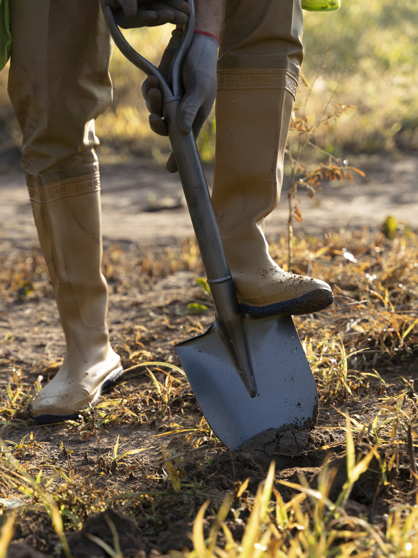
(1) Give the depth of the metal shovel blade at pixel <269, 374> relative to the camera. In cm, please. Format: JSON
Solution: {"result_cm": 115.1}
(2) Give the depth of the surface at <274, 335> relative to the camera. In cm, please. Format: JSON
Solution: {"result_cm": 118.2}
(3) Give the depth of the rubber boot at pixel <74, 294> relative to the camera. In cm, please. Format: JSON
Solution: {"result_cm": 132.8}
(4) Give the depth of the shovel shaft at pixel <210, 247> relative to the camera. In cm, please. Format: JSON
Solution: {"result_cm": 116.5}
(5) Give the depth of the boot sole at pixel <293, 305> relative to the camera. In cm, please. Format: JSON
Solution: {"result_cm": 115.4}
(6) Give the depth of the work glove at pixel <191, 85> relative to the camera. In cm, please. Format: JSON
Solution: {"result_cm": 111.2}
